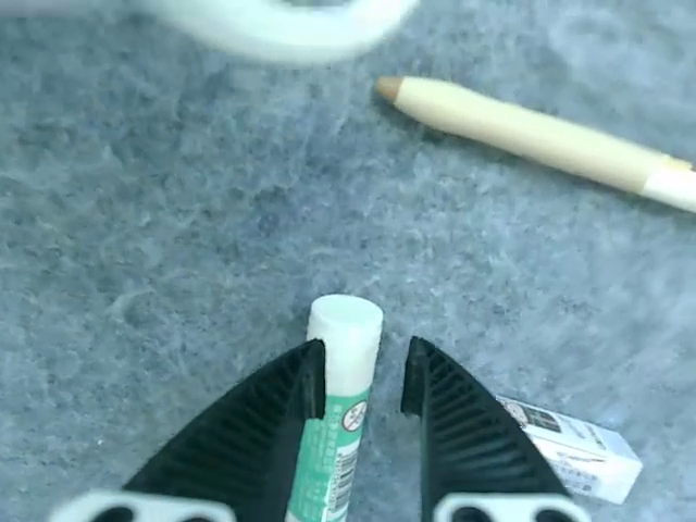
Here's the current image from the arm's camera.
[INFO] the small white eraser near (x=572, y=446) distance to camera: 136 mm
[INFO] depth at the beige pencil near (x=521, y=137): 119 mm
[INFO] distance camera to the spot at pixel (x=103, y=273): 145 mm
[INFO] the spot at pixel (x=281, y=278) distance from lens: 142 mm
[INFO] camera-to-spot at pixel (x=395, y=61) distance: 122 mm
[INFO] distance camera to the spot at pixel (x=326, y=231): 137 mm
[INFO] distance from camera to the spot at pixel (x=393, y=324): 145 mm
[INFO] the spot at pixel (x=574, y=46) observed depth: 118 mm
